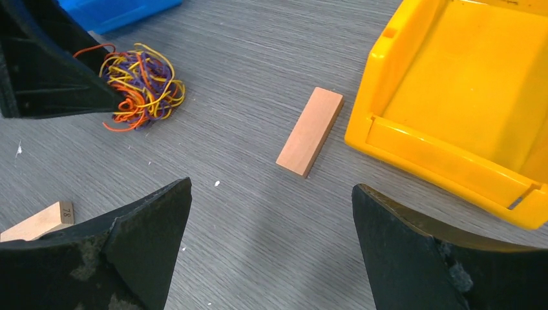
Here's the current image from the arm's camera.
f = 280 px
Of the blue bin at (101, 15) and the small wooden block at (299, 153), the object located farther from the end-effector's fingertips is the blue bin.
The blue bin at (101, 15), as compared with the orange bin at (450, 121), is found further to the left in the image.
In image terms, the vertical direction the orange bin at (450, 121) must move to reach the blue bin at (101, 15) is up.
